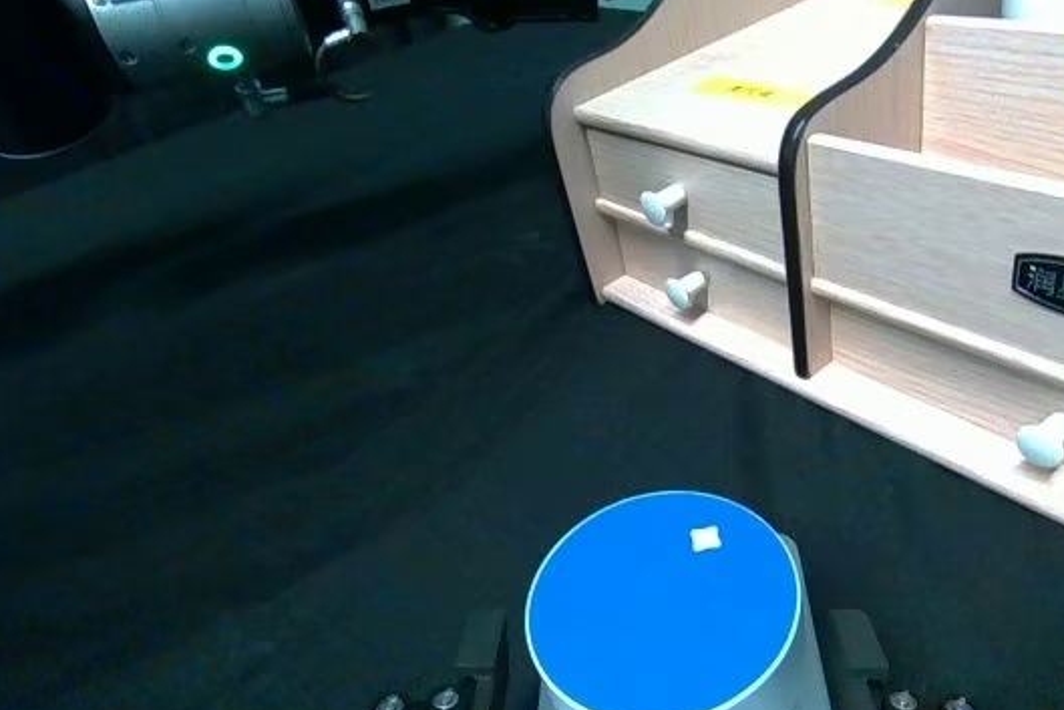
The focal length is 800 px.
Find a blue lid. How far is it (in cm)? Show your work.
Position in the image: (650, 630)
Opposite edges: (539, 668), (786, 545)
Apparent size = sqrt((786 - 539)**2 + (668 - 545)**2) = 276 px
Physical size ~ 5.2 cm
Distance from the camera = focal length * physical size / apparent size = 800 * 5.2 / 276 = 15.1 cm
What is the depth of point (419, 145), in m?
0.546
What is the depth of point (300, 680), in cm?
22.3
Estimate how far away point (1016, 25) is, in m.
0.216
